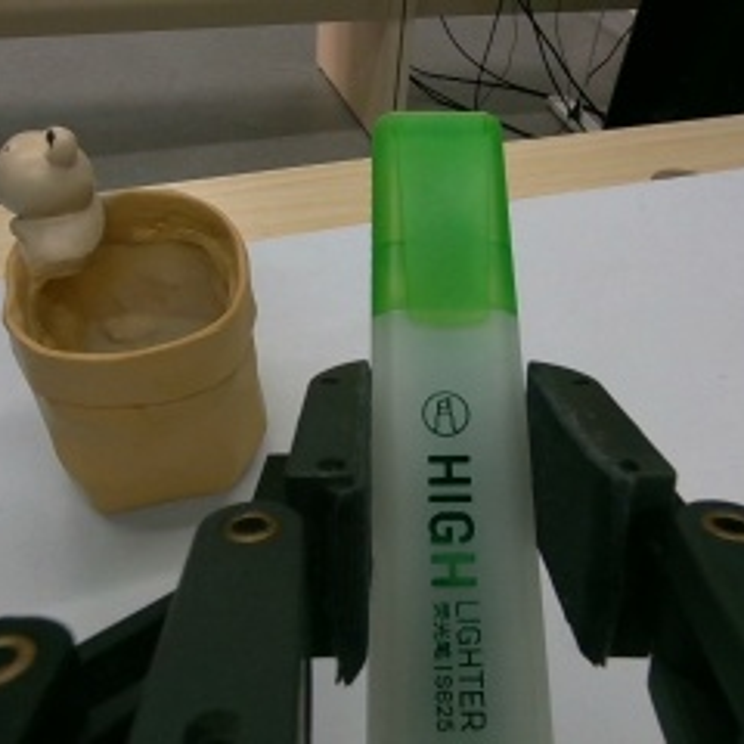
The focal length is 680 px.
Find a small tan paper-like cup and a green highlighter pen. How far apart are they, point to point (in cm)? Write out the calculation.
Small tan paper-like cup: pixel (131, 333), depth ≈ 25.2 cm
Green highlighter pen: pixel (460, 671), depth ≈ 7.9 cm
Difference in the image plane ≈ 11.7 cm
Depth difference = 25.2 - 7.9 = 17.3 cm
Straight-line distance = sqrt(difference in the image plane^2 + depth difference^2) = sqrt(11.7^2 + 17.3^2) = 20.9 cm
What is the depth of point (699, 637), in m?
0.061
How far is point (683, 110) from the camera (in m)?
1.372
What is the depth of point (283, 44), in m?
2.234
